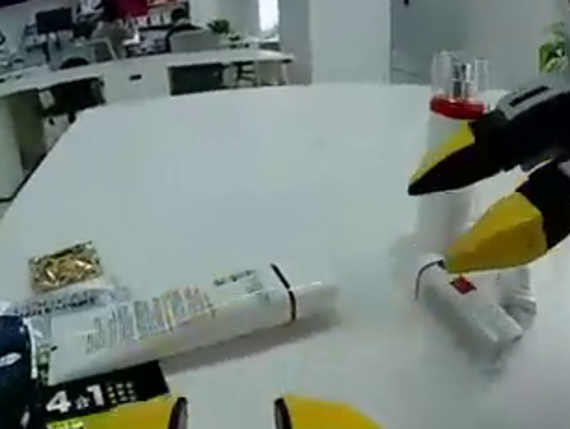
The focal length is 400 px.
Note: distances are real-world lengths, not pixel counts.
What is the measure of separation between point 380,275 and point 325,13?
2.612 meters

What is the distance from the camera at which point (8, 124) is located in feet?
6.838

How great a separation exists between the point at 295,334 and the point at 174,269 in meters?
0.118

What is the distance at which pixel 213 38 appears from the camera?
3.139 metres

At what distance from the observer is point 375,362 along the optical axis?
220 mm

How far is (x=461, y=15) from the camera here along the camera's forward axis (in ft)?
8.312

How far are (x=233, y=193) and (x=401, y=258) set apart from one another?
20.3cm

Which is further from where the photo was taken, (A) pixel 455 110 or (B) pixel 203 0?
(B) pixel 203 0

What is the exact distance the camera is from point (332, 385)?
0.205 m

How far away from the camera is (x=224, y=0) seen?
4.660 metres

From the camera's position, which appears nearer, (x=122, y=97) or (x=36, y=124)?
(x=122, y=97)

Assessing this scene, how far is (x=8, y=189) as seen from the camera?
6.832 feet

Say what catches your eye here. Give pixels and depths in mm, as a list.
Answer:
- black sachet [43, 401]: 172 mm

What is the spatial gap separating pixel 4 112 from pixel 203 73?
1494 millimetres

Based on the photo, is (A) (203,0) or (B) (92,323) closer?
(B) (92,323)

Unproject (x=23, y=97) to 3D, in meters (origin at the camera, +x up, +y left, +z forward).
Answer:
(0.872, 1.884, 2.317)

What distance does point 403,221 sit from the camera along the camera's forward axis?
377 mm

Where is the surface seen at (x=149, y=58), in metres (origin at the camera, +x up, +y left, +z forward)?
(0.993, 0.829, 2.241)
